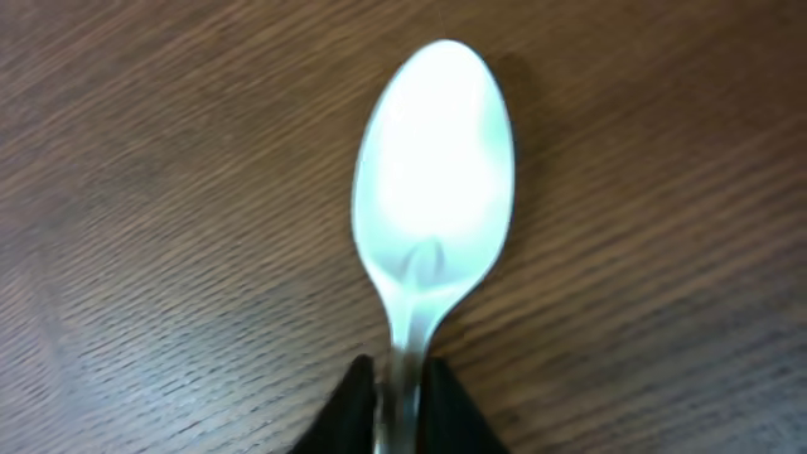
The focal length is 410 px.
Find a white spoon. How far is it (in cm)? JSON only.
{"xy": [433, 183], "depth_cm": 10.1}
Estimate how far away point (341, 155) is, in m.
0.114
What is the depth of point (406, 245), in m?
0.100
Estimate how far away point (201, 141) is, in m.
0.125
